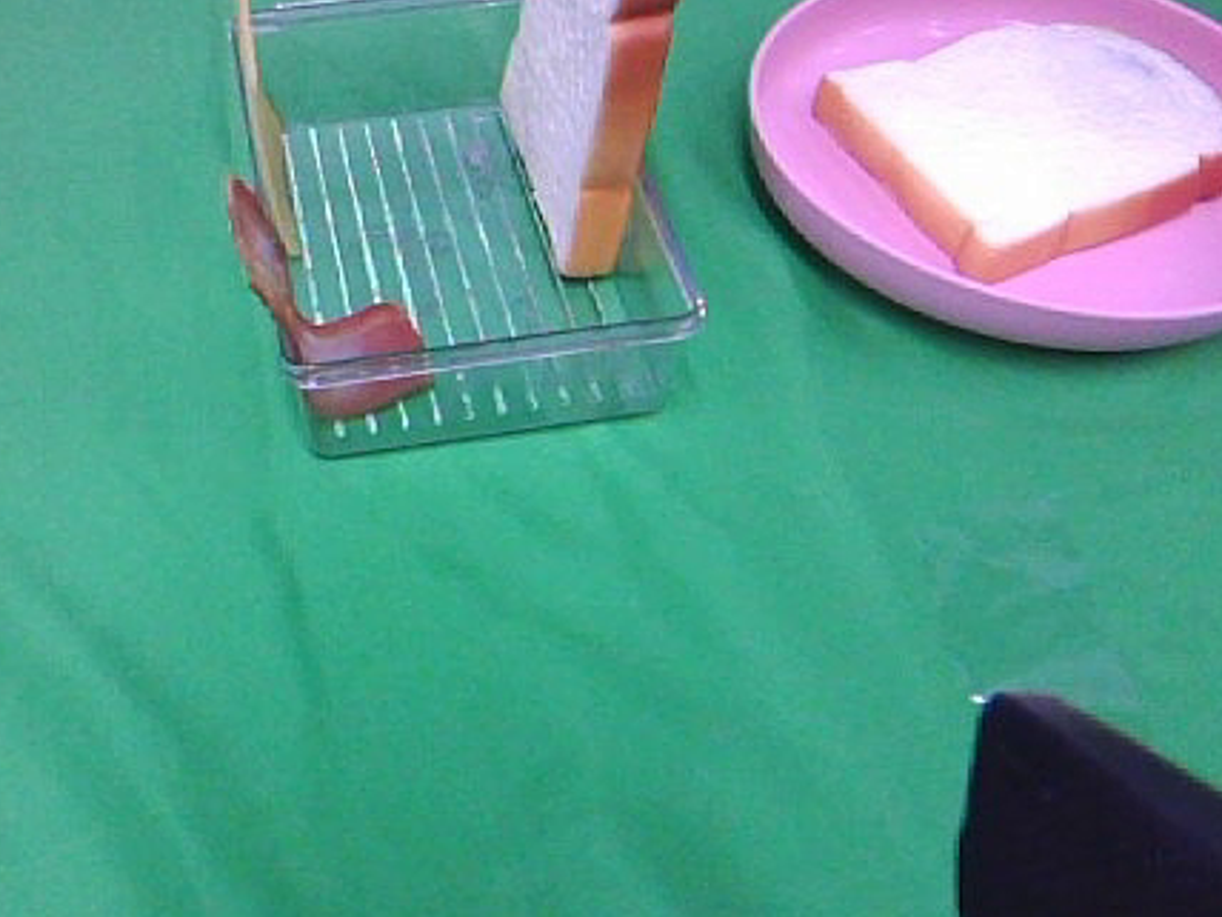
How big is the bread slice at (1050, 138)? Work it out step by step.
Real size ~ 13.0 cm
Endpoints: (889, 183), (1214, 94)
Size in the image = sqrt((1214 - 889)**2 + (183 - 94)**2) = 337 px
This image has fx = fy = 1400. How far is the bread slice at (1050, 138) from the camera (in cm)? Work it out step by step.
Distance from the camera = focal length * real size / size in the image = 1400 * 13.0 / 337 = 54.0 cm
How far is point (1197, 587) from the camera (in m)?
0.432
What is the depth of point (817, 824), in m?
0.383
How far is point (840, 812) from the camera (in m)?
0.386
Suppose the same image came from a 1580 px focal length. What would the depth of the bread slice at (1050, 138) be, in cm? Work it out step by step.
Distance from the camera = focal length * real size / size in the image = 1580 * 13.0 / 337 = 60.9 cm
